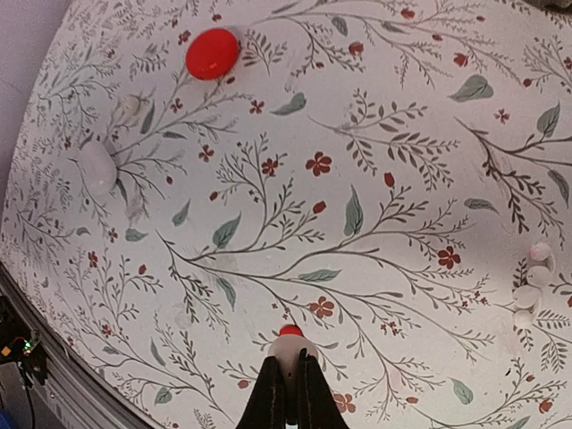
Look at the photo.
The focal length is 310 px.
- the red disc at (213, 53) distance from lens: 224 mm
- closer to camera (the small white earbud at (289, 344) vs pixel (114, 235)): The small white earbud at (289, 344)
- the red disc at (213, 53) to the small white earbud at (289, 344) straight line: 226 mm
- pixel (443, 241) z distance from camera: 172 mm
- pixel (522, 144)-pixel (51, 312) closer to camera: Pixel (522, 144)
- pixel (430, 143) camera range: 179 mm
- range pixel (114, 235) to pixel (159, 175): 82 mm
- depth of pixel (425, 394): 165 mm
